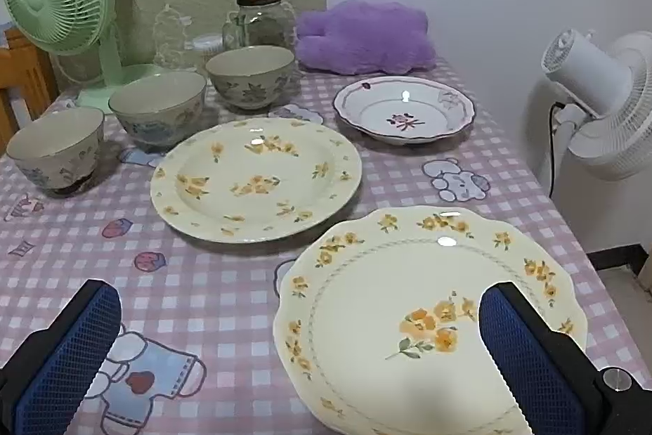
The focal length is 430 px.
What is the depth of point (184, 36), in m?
0.753
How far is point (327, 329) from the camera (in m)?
0.283
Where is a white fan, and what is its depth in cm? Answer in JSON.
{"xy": [617, 101], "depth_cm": 58.4}
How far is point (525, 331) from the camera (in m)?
0.084
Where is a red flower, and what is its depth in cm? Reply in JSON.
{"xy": [402, 109], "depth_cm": 56.3}
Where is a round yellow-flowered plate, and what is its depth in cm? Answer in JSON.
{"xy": [256, 179], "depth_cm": 44.9}
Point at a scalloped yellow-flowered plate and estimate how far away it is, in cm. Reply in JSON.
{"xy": [429, 329], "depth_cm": 28.0}
